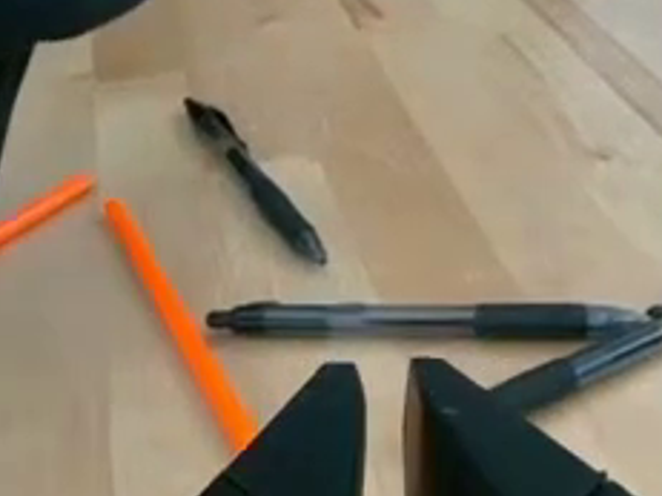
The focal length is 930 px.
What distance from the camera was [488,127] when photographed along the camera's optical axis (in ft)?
1.343

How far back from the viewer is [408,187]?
1.235 feet

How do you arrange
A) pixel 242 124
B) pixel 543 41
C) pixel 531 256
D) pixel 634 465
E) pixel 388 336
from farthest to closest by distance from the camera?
pixel 543 41, pixel 242 124, pixel 531 256, pixel 388 336, pixel 634 465

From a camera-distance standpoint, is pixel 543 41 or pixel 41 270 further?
pixel 543 41

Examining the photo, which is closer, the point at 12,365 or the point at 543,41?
the point at 12,365

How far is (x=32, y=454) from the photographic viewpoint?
10.89 inches

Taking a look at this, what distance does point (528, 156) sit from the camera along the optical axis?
38.8 centimetres

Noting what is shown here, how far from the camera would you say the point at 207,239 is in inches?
14.04

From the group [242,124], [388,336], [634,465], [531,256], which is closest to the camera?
[634,465]

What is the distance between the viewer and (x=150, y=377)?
30.0 centimetres

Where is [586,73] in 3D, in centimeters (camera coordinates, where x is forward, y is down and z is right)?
(44.2, -8.3, 12.0)

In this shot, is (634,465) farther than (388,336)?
No

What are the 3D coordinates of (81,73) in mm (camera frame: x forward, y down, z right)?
(479, -91, -130)

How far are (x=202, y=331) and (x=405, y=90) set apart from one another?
180 millimetres

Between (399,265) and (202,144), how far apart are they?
12.4cm

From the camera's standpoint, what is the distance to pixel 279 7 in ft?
1.735

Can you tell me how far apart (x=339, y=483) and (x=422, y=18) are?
1.490 feet

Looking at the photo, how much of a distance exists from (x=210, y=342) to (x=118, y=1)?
113 mm

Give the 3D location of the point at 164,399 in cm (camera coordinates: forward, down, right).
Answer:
(29.1, 4.8, -5.2)

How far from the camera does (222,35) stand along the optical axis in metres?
0.502

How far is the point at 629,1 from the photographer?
1.655 feet

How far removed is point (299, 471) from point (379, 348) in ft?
0.756

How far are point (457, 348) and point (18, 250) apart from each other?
0.176 metres
